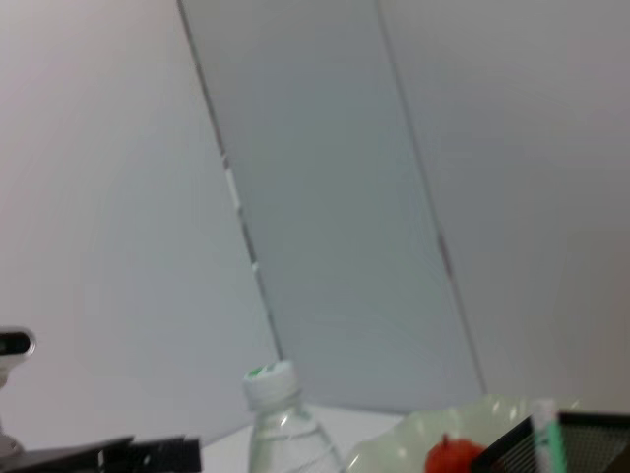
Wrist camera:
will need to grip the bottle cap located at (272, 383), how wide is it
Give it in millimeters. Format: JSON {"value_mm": 32}
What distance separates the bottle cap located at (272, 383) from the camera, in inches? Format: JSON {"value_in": 13.9}
